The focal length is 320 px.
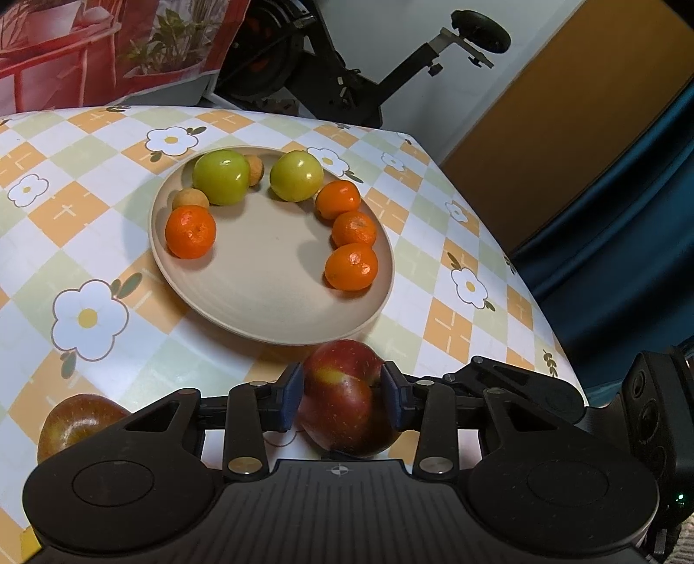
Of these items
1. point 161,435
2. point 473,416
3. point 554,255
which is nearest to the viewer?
point 161,435

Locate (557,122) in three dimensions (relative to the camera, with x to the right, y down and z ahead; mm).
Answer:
(510, -403, 556)

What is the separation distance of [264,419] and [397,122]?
1.41 metres

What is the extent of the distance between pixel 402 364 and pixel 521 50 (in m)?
1.31

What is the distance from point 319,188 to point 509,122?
63.0 centimetres

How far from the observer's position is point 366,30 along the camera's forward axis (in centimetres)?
100.2

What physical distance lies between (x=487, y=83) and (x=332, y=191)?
3.878 ft

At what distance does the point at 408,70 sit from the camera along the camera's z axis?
86.2 cm

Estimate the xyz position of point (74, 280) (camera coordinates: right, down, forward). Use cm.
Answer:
(-17.8, -0.8, 16.3)

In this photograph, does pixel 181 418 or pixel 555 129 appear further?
pixel 555 129

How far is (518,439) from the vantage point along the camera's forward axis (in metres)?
0.06

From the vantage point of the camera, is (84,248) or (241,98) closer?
(84,248)

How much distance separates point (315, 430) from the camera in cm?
14.9

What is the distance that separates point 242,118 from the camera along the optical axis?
345 millimetres

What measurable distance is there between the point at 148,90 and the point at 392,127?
988mm

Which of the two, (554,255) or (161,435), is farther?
(554,255)

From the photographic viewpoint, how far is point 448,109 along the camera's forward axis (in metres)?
1.13

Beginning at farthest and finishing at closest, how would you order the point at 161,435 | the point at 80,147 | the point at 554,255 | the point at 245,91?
the point at 245,91 → the point at 554,255 → the point at 80,147 → the point at 161,435

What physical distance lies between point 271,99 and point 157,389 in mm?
1354

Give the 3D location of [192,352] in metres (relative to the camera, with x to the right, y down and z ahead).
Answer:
(-0.091, 0.036, 0.184)

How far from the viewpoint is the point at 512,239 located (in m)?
0.81

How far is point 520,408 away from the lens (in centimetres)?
8.2

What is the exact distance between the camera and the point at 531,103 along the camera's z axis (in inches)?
22.22
